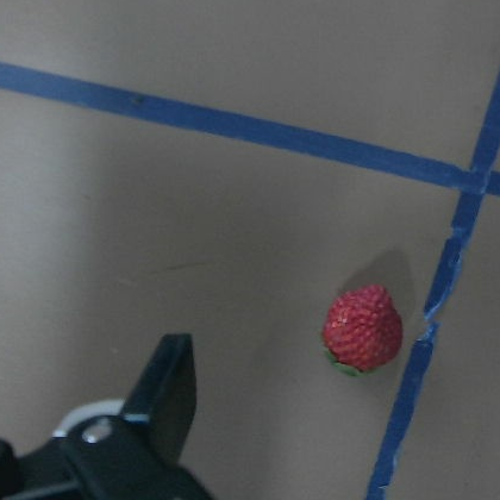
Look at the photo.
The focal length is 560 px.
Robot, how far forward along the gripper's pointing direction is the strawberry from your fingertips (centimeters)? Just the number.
5.0
